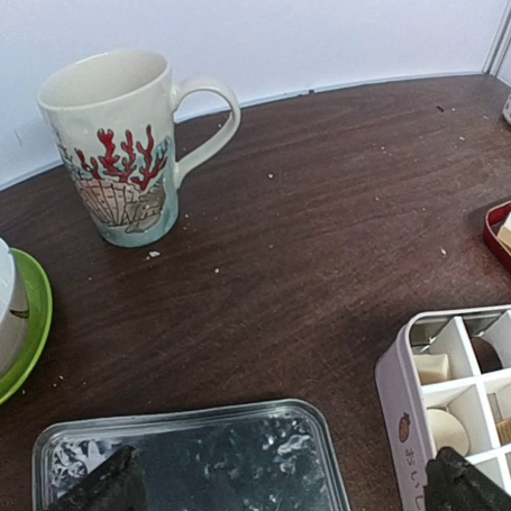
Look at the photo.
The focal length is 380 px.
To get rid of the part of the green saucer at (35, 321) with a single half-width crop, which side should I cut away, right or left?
left
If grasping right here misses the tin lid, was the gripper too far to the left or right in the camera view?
right
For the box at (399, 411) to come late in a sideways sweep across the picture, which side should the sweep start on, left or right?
left
